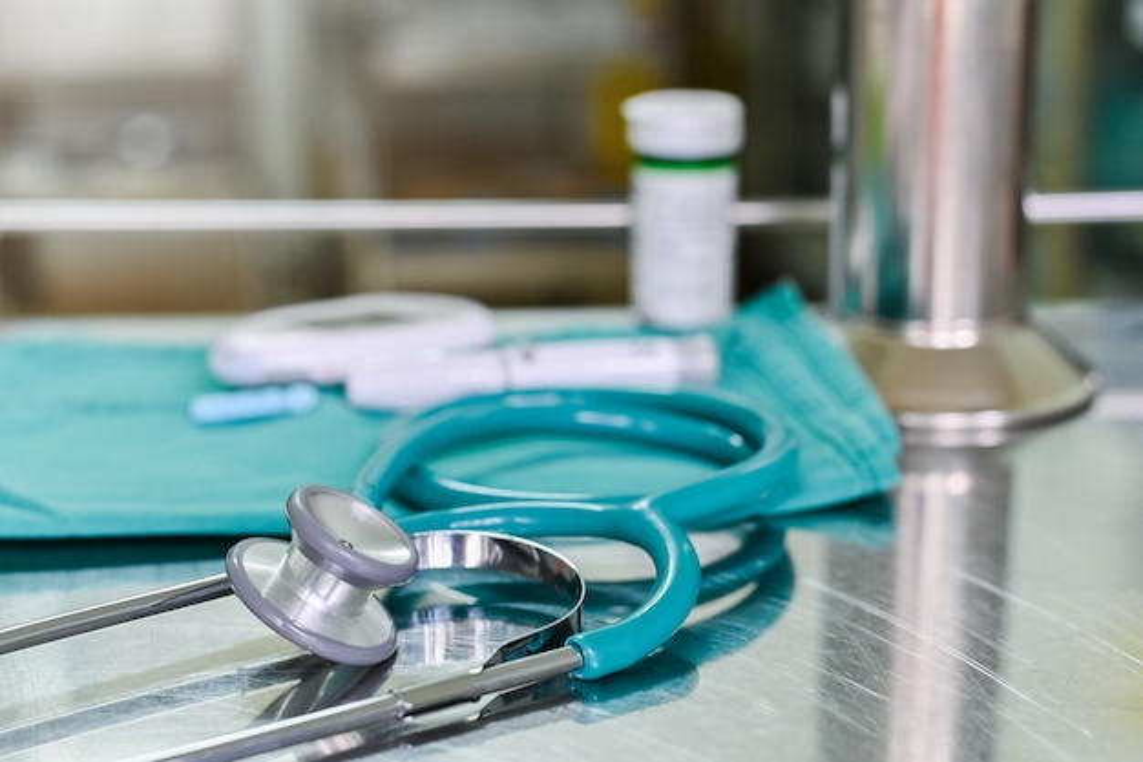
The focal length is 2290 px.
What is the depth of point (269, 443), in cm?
71.0
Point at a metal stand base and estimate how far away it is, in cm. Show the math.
Position in the image: (972, 381)
Edge pixels: (857, 360), (1094, 391)
Span in the image = sqrt((1094 - 857)^2 + (391 - 360)^2) = 239 px
True span: about 7.8 cm
Depth = focal length * true span / span in the image = 2290 * 7.8 / 239 = 74.7 cm
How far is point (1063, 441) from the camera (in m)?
0.737
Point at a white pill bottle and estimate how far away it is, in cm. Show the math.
Position in the image: (683, 205)
Edge pixels: (681, 329), (685, 90)
Span in the image = sqrt((685 - 681)^2 + (329 - 90)^2) = 239 px
True span: about 8.5 cm
Depth = focal length * true span / span in the image = 2290 * 8.5 / 239 = 81.4 cm
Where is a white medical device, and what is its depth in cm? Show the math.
Position in the image: (535, 371)
Edge pixels: (346, 386), (718, 353)
Span in the image = sqrt((718 - 346)^2 + (386 - 353)^2) = 373 px
True span: about 12.3 cm
Depth = focal length * true span / span in the image = 2290 * 12.3 / 373 = 75.5 cm
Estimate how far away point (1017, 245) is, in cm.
76.2
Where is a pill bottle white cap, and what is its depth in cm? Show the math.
Position in the image: (683, 123)
Edge pixels: (627, 123), (742, 125)
Span in the image = sqrt((742 - 627)^2 + (125 - 123)^2) = 115 px
True span: about 4.0 cm
Depth = focal length * true span / span in the image = 2290 * 4.0 / 115 = 79.7 cm
